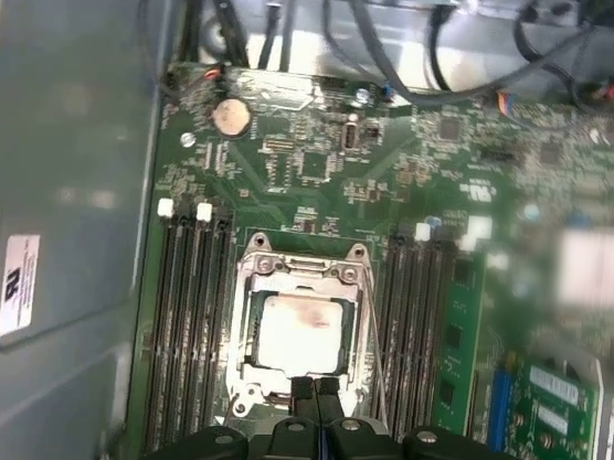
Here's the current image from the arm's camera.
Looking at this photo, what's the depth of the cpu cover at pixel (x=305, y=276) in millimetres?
239
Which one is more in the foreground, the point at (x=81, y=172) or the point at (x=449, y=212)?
point at (x=81, y=172)
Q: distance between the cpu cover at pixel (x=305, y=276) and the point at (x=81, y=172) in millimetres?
124
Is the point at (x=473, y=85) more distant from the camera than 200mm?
Yes
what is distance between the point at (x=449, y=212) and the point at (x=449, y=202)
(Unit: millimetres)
6
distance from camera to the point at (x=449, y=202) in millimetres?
249
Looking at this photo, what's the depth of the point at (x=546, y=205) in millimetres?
251
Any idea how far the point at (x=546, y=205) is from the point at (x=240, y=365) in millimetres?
194
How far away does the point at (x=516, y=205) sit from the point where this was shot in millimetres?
251
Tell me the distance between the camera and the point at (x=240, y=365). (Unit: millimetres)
240
